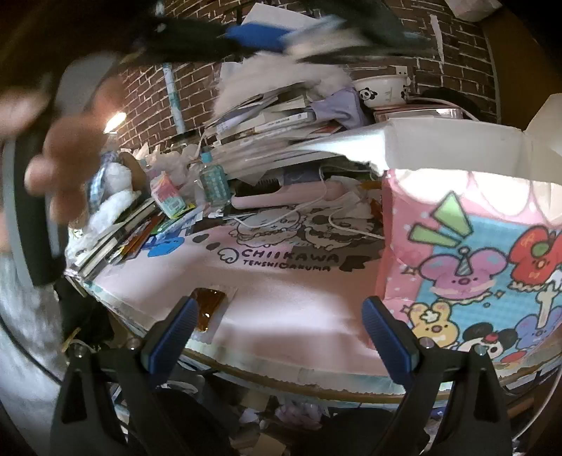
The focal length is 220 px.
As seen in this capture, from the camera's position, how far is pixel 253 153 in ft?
1.289

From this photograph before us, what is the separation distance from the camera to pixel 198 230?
35.9 centimetres

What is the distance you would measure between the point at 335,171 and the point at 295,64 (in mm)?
297

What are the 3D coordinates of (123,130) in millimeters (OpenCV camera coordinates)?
(-884, -599, 864)

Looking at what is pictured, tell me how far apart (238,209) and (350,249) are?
22.0 cm

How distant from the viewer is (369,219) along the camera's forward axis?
0.287m

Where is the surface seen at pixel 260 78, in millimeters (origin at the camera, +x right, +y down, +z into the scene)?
(-48, -384, 421)

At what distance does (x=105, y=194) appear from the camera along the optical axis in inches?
12.32

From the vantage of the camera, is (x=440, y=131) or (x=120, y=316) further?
(x=120, y=316)

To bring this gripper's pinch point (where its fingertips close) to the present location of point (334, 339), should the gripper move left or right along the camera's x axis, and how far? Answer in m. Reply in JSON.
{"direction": "right", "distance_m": 0.042}

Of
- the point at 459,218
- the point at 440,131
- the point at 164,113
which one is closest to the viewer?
the point at 459,218

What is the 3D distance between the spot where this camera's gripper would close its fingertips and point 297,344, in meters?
0.060

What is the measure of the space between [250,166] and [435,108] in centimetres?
35.3

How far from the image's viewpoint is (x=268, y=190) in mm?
361

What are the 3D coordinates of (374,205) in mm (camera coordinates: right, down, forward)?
(139, -47, 300)

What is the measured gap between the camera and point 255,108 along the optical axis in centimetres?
39.8

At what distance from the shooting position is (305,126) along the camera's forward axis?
0.373 meters

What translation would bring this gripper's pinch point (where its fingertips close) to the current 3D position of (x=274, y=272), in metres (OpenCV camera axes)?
(-0.008, 0.003, 0.109)

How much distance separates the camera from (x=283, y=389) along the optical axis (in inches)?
5.43

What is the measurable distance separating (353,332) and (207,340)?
128 mm

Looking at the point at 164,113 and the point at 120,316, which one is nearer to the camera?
the point at 120,316

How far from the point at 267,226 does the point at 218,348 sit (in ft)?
0.653

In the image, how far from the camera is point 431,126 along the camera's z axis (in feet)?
0.451

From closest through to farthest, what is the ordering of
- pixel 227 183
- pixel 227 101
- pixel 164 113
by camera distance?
pixel 227 183
pixel 227 101
pixel 164 113

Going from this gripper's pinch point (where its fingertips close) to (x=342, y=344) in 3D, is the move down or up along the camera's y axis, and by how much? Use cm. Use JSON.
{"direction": "down", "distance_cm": 4.8}

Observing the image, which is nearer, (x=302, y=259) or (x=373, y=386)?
(x=373, y=386)

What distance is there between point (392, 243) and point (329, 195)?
0.266m
